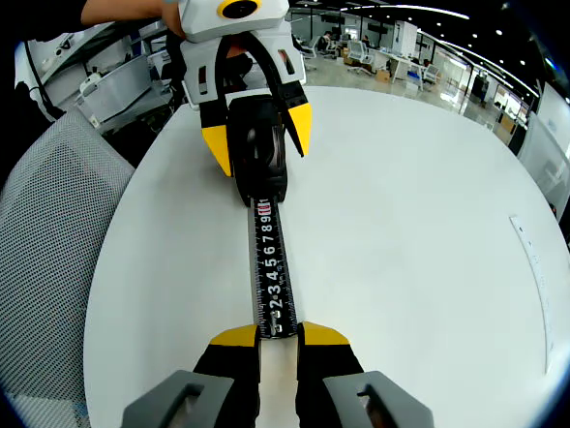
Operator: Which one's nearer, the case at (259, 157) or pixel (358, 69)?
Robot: The case at (259, 157).
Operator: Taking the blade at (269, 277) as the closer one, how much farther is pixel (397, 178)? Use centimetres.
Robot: Approximately 7.1 centimeters.
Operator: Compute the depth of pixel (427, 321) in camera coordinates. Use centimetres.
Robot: Approximately 11.2 centimeters.
